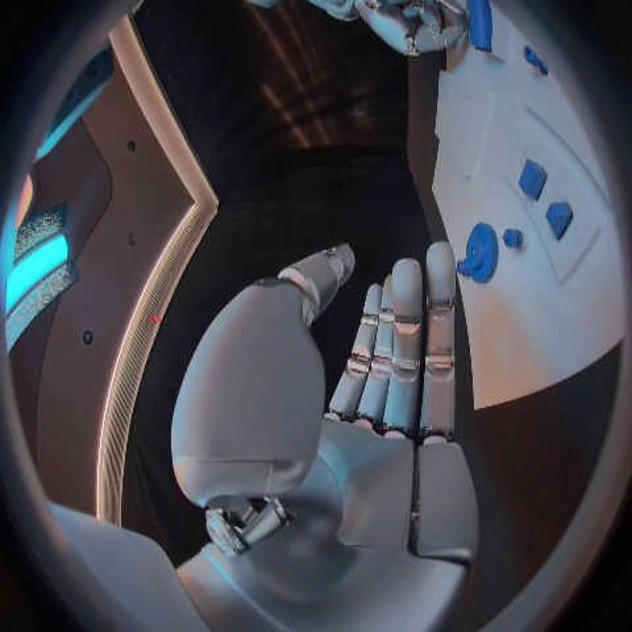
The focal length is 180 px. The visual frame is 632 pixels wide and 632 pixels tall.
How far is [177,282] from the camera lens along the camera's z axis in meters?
1.019

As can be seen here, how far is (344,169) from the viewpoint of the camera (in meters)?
0.939

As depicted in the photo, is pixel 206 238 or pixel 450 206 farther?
pixel 206 238

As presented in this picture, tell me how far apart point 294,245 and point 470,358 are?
78.2 centimetres

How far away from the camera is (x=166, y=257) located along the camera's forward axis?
96.3cm

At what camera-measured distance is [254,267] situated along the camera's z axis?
2.794 ft

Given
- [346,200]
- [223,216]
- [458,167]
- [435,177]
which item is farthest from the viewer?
[223,216]

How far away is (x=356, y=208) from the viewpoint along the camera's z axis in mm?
805

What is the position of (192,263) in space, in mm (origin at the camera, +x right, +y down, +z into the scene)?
(-880, -298, 1056)

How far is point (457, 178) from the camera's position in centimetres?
20.1

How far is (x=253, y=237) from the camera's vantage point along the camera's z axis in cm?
94.2

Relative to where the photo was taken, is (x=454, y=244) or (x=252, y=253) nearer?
(x=454, y=244)

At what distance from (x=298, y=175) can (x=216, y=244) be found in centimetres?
65.5

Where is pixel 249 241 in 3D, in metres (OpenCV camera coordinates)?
(-0.390, -0.343, 0.939)

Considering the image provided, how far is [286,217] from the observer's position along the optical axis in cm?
91.9

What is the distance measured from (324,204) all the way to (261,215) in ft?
1.323

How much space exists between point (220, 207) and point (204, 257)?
447 millimetres

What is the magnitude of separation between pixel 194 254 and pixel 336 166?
110.4 centimetres

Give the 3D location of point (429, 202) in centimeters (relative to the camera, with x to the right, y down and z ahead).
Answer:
(26.7, -21.9, 34.2)

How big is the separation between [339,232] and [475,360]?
70.6cm

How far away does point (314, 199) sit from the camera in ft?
2.987

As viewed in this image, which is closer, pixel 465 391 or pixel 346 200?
pixel 465 391

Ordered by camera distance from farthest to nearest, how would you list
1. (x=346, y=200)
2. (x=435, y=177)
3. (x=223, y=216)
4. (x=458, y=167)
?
(x=223, y=216)
(x=346, y=200)
(x=435, y=177)
(x=458, y=167)
